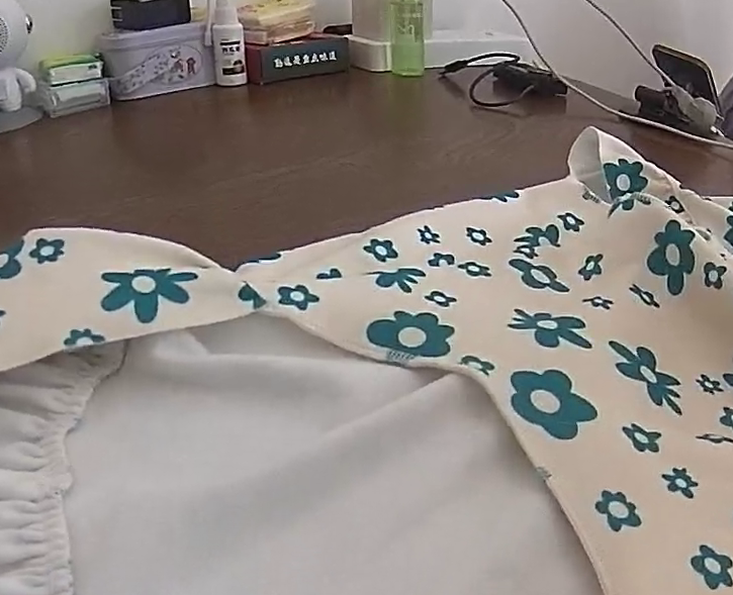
Given the spot at <622, 425> and the spot at <585, 311>, return the one farther from the camera. Answer: the spot at <585, 311>
Could you estimate how far the spot at <698, 344> is from the camera in cm? Answer: approximately 29.0 centimeters
How far is the spot at <364, 574> away from the spot at <168, 139> in cm? Answer: approximately 41.8 centimeters
